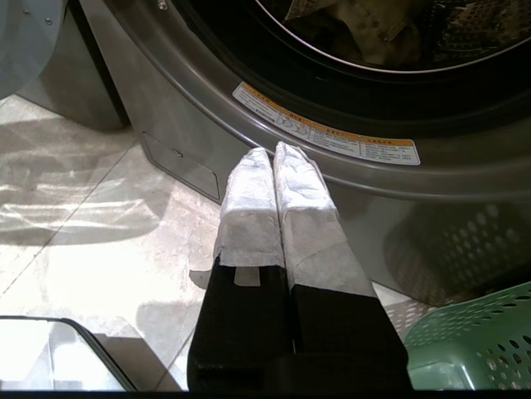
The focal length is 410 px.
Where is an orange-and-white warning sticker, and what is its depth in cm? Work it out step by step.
Location: (327, 132)
Edges: (235, 98), (419, 162)
Apparent size = √((419 - 235)² + (162 - 98)²) = 195 px
Actual size ≈ 23.5 cm
Distance = focal length × actual size / apparent size = 410 × 23.5 / 195 = 49.4 cm
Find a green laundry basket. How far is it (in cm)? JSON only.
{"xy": [523, 336], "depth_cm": 54.5}
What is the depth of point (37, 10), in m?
0.416
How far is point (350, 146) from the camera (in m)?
0.488
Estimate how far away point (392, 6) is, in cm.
52.4
